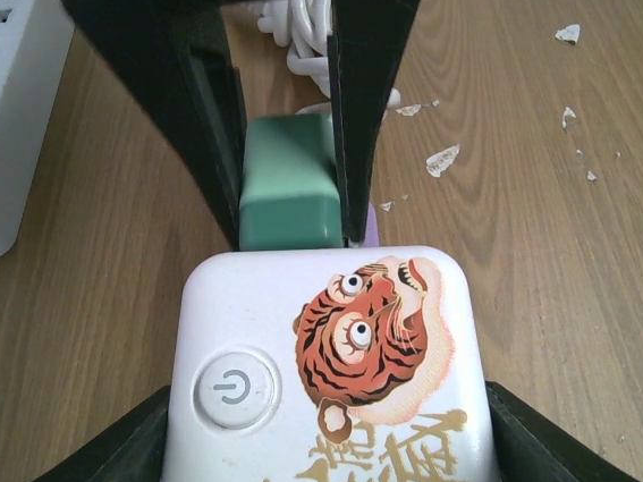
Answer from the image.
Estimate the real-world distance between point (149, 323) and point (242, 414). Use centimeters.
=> 11.7 centimetres
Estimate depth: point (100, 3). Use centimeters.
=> 8.9 centimetres
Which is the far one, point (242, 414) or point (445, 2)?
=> Point (445, 2)
